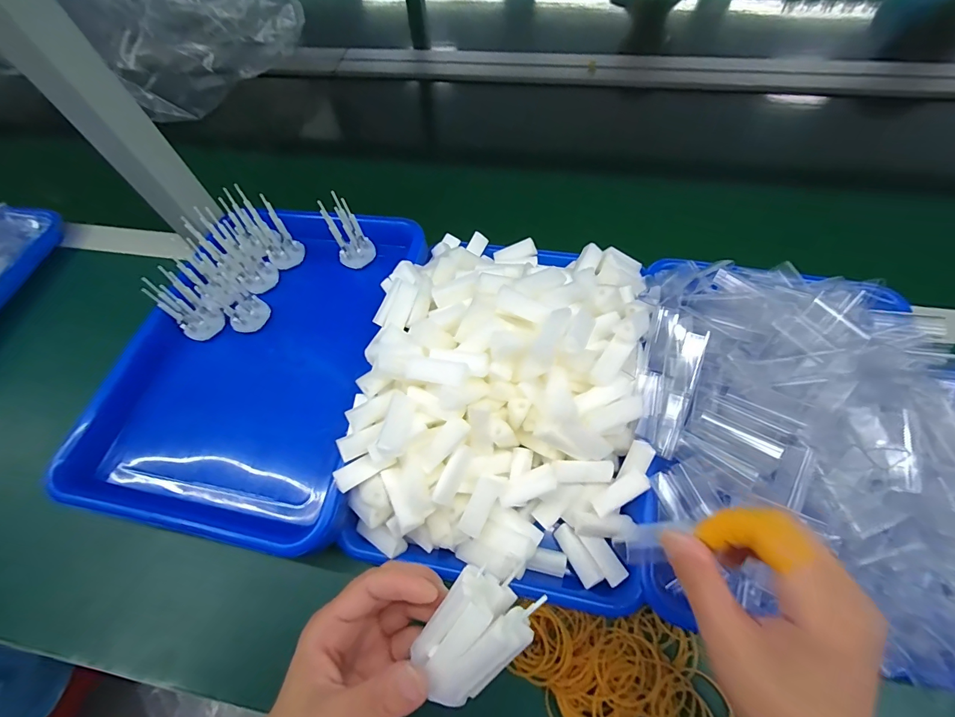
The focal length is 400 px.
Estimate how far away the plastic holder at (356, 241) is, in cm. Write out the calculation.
Endpoints: (318, 200), (363, 268)
True size ≈ 8.4 cm
Apparent size = sqrt((363 - 318)^2 + (268 - 200)^2) = 82 px
Distance = focal length * true size / apparent size = 400 * 8.4 / 82 = 41.0 cm
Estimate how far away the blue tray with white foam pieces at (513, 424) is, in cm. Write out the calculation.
Endpoints: (527, 238), (525, 593)
True size ≈ 29.9 cm
Apparent size = sqrt((527 - 525)^2 + (593 - 238)^2) = 355 px
Distance = focal length * true size / apparent size = 400 * 29.9 / 355 = 33.7 cm
